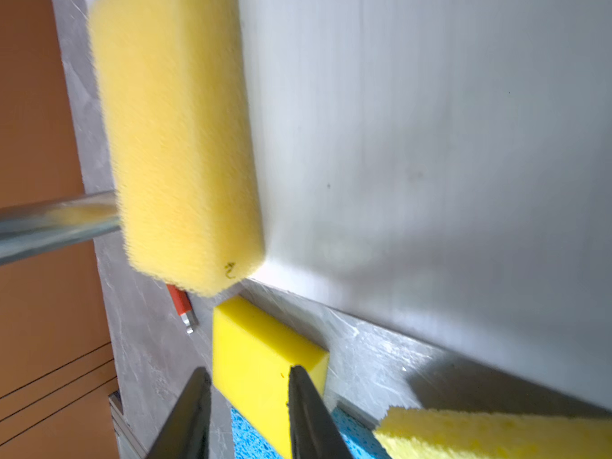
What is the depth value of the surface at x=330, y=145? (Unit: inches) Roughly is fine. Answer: The surface at x=330, y=145 sits about 4 inches away.
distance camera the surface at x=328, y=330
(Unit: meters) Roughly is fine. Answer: About 0.20 meters from the camera.
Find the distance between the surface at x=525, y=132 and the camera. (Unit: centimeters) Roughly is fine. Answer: 7 centimeters from the camera.
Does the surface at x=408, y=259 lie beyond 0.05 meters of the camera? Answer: Yes.
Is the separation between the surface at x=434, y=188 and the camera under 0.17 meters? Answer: Yes.
